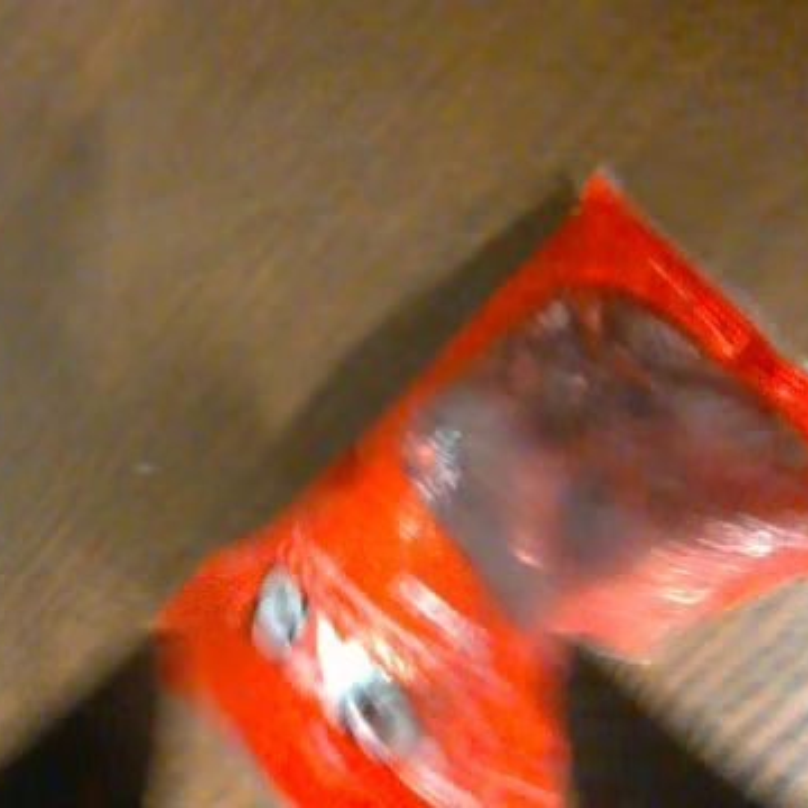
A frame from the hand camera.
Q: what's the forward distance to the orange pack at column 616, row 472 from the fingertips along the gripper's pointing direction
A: around 0.079 m
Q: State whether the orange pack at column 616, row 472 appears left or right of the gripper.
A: right
